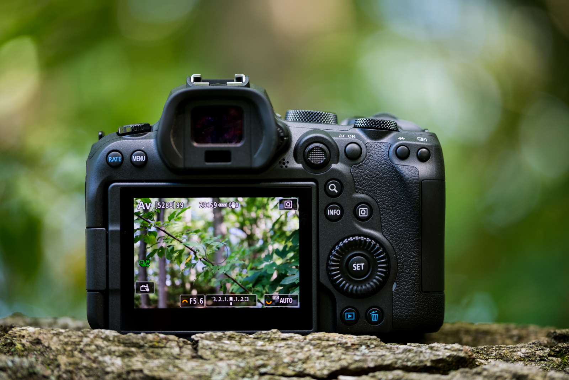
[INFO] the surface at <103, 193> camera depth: 21.3 cm.
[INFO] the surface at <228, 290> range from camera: 21.5 cm.
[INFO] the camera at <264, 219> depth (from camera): 21.9 cm.
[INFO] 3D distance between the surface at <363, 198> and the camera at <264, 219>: 3.9 cm.
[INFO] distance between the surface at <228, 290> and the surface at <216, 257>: 1.4 cm.
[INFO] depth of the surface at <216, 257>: 21.8 cm.
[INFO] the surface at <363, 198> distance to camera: 21.7 cm.
